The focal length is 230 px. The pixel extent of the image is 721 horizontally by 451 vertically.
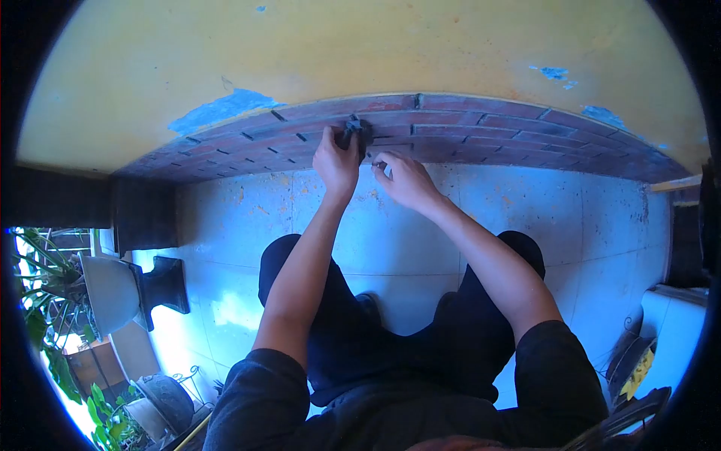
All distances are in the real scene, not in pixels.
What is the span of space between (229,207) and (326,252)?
708 mm

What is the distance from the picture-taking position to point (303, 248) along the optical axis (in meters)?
0.375

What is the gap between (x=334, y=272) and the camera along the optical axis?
0.502 meters

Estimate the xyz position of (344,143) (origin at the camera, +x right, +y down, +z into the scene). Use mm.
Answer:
(-38, -142, 428)

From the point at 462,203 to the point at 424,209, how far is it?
418 mm

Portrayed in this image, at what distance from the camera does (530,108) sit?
30.2 centimetres

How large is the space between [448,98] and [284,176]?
2.245 feet

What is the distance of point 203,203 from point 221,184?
139 mm

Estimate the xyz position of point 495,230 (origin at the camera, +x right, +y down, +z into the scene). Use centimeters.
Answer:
(45.0, 4.3, 70.3)

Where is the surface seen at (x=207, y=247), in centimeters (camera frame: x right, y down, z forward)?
(-73.2, 13.9, 89.1)

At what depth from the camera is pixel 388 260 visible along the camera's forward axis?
2.479 feet

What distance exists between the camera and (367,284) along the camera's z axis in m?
0.781

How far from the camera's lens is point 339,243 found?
2.664 feet

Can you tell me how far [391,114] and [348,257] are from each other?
0.526 meters

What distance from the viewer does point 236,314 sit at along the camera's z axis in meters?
0.876

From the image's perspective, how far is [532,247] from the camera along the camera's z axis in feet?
1.256

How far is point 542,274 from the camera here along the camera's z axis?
37.6 centimetres
